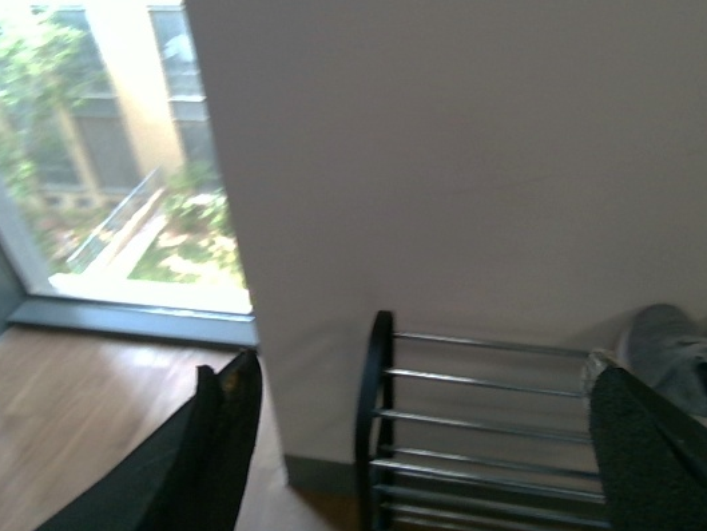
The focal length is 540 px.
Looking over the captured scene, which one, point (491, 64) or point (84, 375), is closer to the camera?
point (491, 64)

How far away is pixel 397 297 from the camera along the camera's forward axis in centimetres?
64.1

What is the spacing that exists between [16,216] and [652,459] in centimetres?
147.1

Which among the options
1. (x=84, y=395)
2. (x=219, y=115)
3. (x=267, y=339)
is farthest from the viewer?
(x=84, y=395)

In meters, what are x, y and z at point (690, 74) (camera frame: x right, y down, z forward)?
(0.282, -0.160, 0.432)

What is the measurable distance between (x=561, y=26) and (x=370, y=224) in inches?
10.46

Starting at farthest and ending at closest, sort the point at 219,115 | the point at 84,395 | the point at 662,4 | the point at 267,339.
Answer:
the point at 84,395 > the point at 267,339 > the point at 219,115 > the point at 662,4

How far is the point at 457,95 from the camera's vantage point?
476mm

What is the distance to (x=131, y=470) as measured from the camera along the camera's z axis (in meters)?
0.069

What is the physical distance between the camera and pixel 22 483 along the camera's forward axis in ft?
3.498

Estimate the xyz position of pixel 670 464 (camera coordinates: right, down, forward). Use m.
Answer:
(0.044, 0.027, 0.072)

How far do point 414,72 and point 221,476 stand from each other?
445 millimetres

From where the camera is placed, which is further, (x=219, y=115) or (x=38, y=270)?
(x=38, y=270)

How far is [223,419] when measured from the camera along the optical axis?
0.261ft

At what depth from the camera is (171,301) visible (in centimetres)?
138.3

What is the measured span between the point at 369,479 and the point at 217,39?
45.0 cm

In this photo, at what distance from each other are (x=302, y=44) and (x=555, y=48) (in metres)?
0.218

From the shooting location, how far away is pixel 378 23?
447 mm

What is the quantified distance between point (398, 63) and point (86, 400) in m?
1.108

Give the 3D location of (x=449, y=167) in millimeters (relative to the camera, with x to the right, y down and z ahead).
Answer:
(95, -97, 524)

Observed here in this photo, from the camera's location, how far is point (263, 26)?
1.525ft

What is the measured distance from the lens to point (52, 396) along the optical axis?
1235 mm
